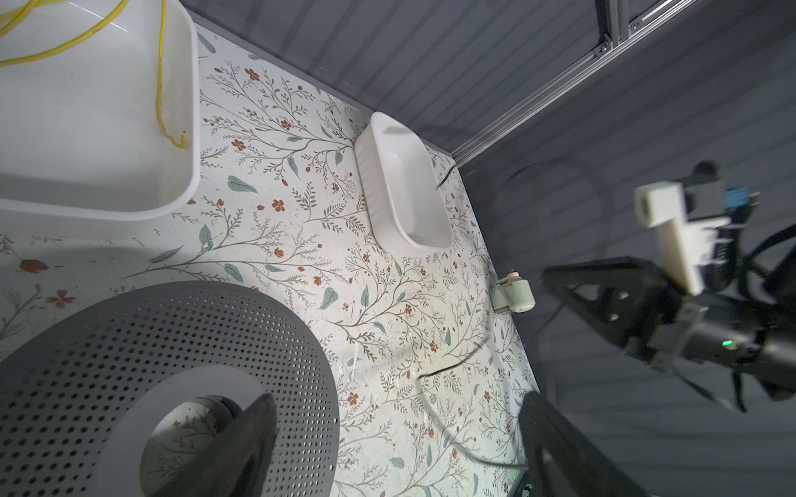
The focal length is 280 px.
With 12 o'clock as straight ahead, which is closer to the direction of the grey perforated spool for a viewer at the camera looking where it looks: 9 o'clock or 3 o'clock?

9 o'clock.

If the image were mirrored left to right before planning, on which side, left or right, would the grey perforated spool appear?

Right.

